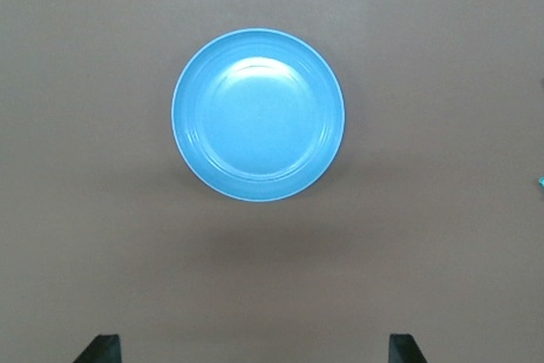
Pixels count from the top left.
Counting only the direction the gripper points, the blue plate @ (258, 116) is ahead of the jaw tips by 38.3 cm.
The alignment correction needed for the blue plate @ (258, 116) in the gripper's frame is 2.2 cm to the left and 9.4 cm up.
